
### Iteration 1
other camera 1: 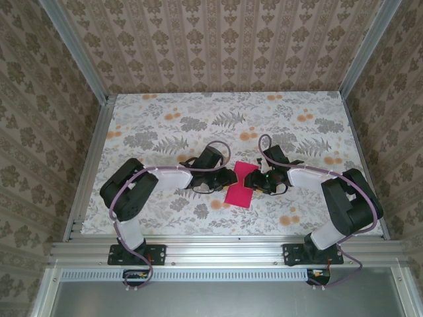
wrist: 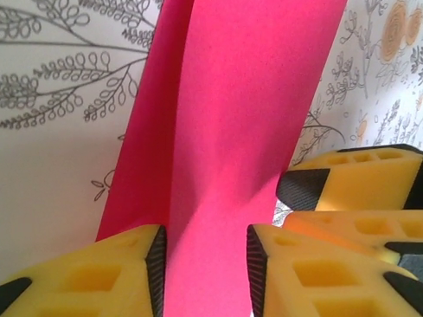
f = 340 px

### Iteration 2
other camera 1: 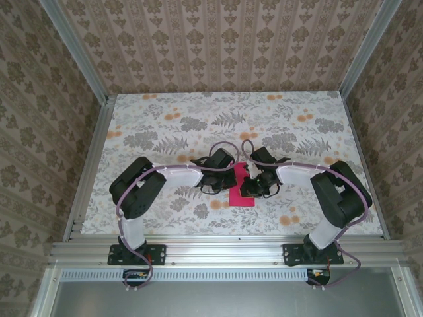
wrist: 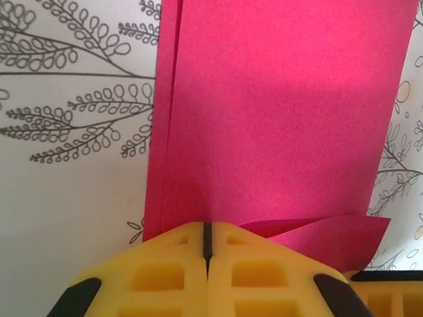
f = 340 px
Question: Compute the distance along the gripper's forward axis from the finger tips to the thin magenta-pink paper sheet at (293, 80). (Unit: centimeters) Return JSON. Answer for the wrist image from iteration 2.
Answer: {"value_cm": 2.2}

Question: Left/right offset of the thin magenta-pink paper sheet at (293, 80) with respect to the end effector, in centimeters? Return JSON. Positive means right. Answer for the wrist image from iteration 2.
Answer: {"right_cm": 2.5}

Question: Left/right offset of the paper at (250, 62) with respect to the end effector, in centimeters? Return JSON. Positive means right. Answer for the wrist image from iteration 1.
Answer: {"right_cm": 1.5}

